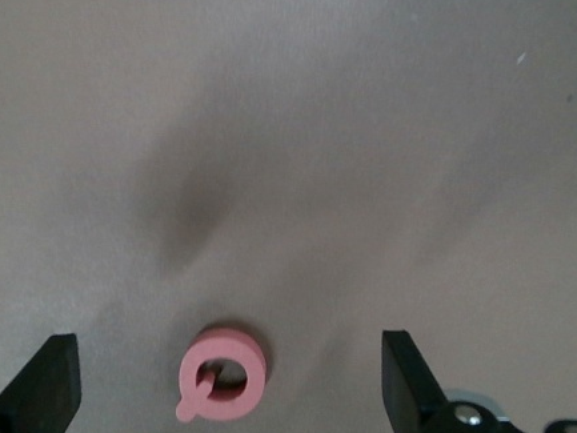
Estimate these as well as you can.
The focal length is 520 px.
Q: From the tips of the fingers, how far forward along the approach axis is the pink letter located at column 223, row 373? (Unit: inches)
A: about 1.2 in
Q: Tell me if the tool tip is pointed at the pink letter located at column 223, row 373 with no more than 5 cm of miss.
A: yes
